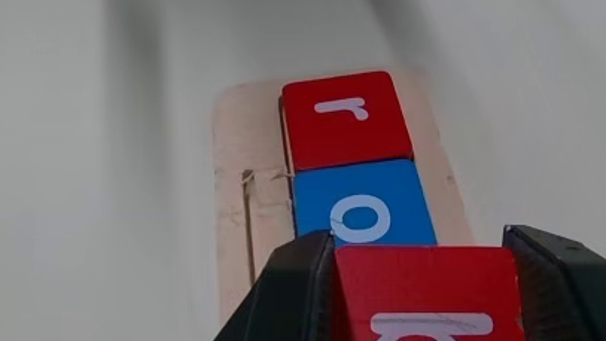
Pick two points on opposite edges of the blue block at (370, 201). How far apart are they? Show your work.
Actual span ≈ 3.1 cm
Endpoints: (295, 203), (425, 201)
Span in pixels = √((425 - 295)² + (203 - 201)²) = 130 px
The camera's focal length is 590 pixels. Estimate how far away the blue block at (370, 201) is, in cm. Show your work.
Distance from the camera = focal length · actual span / span in pixels = 590 · 3.1 / 130 = 14.1 cm
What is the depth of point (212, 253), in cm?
14.7
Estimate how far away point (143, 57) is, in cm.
18.5
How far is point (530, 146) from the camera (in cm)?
16.5
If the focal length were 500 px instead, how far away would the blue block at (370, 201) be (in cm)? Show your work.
Distance from the camera = focal length · actual span / span in pixels = 500 · 3.1 / 130 = 11.9 cm
